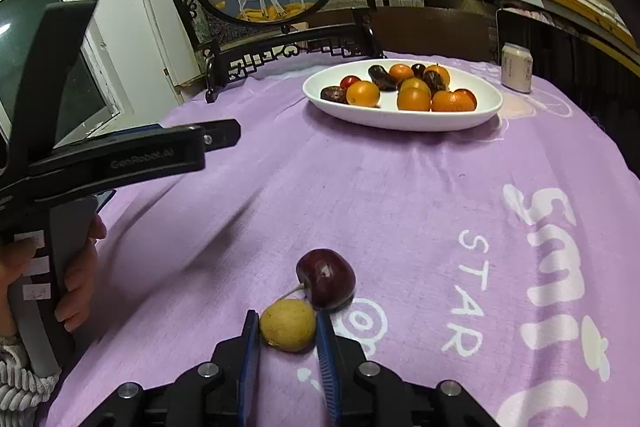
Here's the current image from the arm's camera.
Which side of the purple cloth near (403, 191) is the small yellow fruit near (288, 324) on in the image, left or right?
Options: right | left

left

Is the dark red cherry slimmer than 4 cm?
Options: Yes | No

Yes

In camera terms, the target is the dark red cherry near (326, 277): what left/right, up/down and forward/back move should the purple cloth near (403, 191) make to get there?
Options: 6.6 cm left, 5.5 cm down and 5.8 cm back | 6.6 cm right, 5.5 cm up and 5.8 cm back | 6.6 cm left, 5.5 cm up and 5.8 cm back | 6.6 cm right, 5.5 cm down and 5.8 cm back

6.6 cm left, 5.5 cm down and 5.8 cm back

Tell me: is the small yellow fruit near (288, 324) closer to or farther from the camera than the purple cloth near (403, 191)?
Options: closer | farther

closer

Say whether the purple cloth near (403, 191) appears up or down from the small yellow fruit near (288, 324) in the image.
Options: down | up

up

